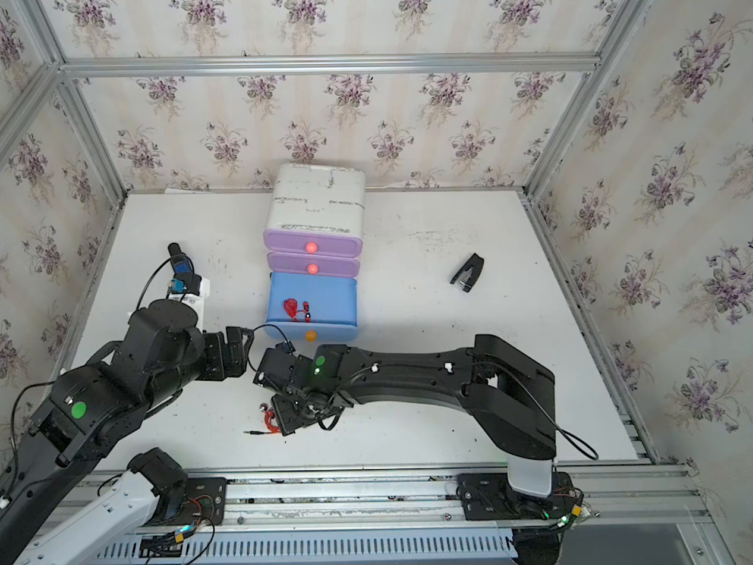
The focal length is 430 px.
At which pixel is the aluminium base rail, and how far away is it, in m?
(633, 498), 0.765 m
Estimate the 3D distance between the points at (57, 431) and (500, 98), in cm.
109.5
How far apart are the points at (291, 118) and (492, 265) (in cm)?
62.2
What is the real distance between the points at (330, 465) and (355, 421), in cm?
9.1
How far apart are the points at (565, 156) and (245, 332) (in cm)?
97.9
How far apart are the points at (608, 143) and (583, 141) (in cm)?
8.0
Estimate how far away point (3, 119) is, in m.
0.801
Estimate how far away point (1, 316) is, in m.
0.812
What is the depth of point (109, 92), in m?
1.031
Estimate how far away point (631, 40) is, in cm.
91.0
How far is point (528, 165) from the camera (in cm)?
122.2
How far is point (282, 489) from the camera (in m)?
0.766
